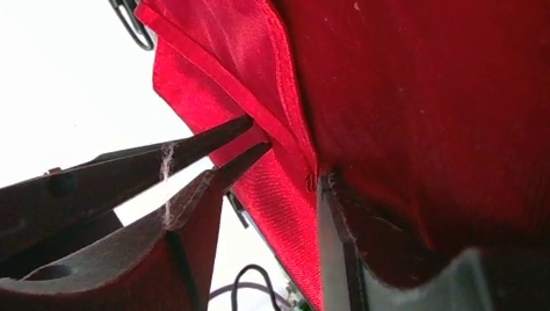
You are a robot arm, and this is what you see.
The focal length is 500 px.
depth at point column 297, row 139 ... 6.0 inches
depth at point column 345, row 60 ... 4.1 inches
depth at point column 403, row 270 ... 2.9 inches
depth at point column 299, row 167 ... 6.6 inches
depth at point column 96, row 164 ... 7.1 inches
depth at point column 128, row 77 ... 24.5 inches
